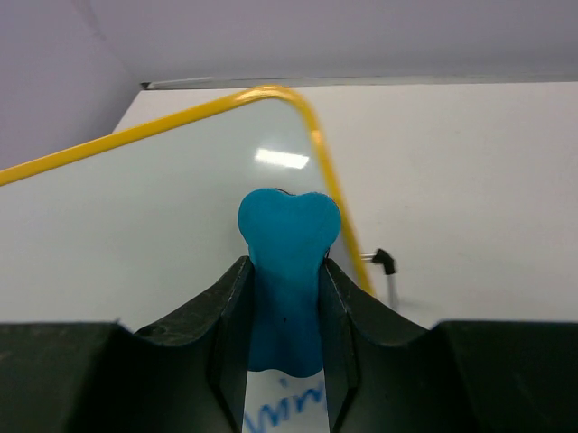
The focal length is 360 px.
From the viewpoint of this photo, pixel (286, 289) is 13 cm away.
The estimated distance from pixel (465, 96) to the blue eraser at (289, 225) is 48 cm.
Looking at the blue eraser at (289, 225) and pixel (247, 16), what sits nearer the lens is the blue eraser at (289, 225).
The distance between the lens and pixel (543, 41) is 48 cm.
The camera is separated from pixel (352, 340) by 7 cm.
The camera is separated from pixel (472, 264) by 38 cm.
